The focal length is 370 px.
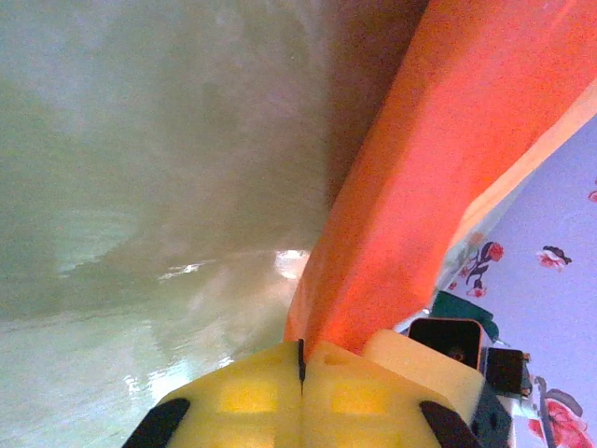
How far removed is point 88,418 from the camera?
10.5 centimetres

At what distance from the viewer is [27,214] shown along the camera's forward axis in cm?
6.0

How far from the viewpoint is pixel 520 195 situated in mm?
615

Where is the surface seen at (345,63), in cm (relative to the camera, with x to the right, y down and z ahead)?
(1.2, -4.1, 9.5)

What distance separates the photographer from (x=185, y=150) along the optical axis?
0.075m

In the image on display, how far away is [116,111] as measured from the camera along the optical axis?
0.061m

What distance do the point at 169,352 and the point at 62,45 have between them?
93mm

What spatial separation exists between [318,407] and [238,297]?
0.069m

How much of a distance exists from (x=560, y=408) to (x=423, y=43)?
678 mm

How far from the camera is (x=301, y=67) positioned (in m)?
0.084

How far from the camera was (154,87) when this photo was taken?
0.063 metres

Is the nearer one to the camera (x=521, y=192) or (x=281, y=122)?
(x=281, y=122)

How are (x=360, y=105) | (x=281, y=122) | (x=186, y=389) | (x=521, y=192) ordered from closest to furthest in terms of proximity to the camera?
(x=186, y=389) < (x=281, y=122) < (x=360, y=105) < (x=521, y=192)

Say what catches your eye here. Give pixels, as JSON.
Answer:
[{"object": "paper", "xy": [420, 186]}]

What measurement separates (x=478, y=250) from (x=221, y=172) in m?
0.655

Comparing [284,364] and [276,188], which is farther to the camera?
[276,188]

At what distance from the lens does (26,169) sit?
5.6cm

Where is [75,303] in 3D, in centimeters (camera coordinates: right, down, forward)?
(-4.8, 1.7, 7.8)
